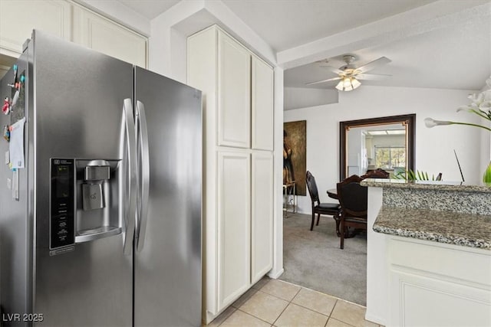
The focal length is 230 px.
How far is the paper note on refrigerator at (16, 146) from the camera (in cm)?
101.6
